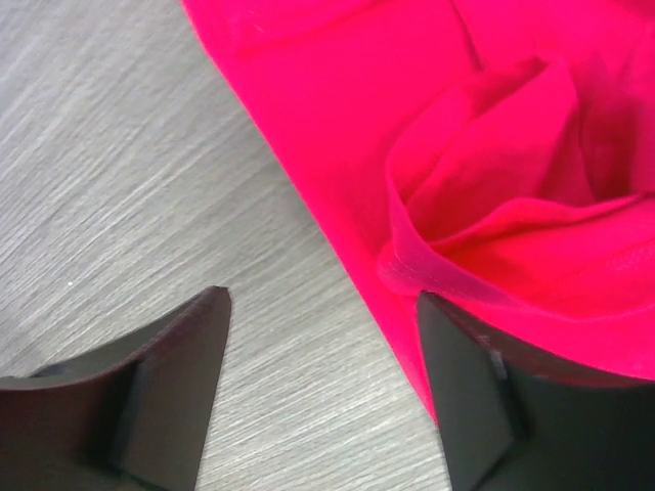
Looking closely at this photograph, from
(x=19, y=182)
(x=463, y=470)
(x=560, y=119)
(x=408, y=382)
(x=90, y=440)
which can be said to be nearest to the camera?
(x=90, y=440)

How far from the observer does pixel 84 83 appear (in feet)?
0.703

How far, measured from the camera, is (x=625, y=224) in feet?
0.464

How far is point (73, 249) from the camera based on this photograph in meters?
0.242

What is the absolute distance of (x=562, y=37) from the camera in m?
0.147

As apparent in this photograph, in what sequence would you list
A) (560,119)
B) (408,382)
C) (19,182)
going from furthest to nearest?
(19,182) > (408,382) > (560,119)

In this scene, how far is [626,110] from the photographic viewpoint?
0.458 feet

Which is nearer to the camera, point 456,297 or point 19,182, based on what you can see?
point 456,297

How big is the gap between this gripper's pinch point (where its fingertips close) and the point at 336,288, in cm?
6.1

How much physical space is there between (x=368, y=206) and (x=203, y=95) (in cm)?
10.1

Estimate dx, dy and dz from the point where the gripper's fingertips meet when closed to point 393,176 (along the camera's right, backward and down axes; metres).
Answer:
(0.029, -0.010, -0.047)

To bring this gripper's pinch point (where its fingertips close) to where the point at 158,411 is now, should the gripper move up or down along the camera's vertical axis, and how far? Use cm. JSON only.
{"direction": "down", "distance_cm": 1.8}

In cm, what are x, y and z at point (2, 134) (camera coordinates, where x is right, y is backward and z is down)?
(-19.2, -23.4, -6.7)

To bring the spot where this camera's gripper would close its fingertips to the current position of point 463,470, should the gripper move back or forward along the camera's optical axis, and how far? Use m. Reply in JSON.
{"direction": "back", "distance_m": 0.053}

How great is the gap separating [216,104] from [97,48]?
7.2cm

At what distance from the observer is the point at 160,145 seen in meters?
0.213

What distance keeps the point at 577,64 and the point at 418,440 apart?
194 mm

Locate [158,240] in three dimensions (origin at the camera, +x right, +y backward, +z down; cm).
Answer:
(-9.7, -22.7, -0.4)

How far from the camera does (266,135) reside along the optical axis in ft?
0.612

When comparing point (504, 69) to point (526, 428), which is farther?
point (504, 69)

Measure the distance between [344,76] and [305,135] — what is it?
3.1cm

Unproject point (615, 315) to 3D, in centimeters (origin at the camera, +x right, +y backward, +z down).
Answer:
(11.1, -15.4, 2.6)

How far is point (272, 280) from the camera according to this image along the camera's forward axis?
0.217 meters

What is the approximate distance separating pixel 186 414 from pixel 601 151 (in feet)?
0.549

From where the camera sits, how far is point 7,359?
0.911 ft

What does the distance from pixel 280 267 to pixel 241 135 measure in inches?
2.78

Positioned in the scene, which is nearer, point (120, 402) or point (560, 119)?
point (120, 402)
